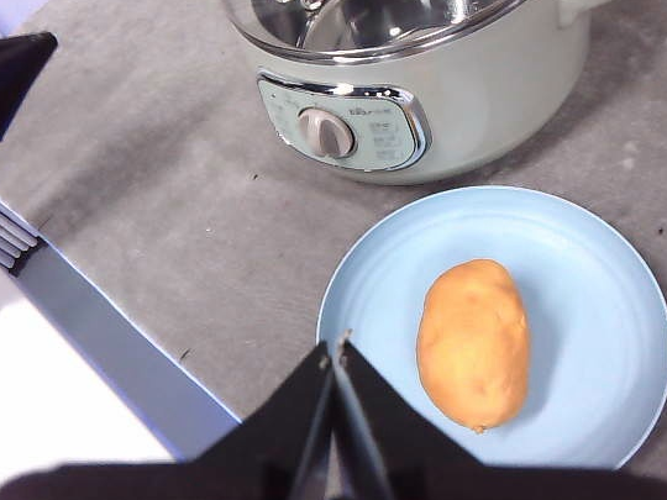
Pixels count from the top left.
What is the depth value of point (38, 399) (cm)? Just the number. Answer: 42.4
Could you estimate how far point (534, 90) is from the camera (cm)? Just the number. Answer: 35.0
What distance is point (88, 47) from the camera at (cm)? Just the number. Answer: 65.4
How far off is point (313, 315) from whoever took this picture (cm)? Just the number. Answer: 39.3
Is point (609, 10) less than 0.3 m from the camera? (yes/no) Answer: No
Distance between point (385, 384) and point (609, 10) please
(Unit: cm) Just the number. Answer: 46.0
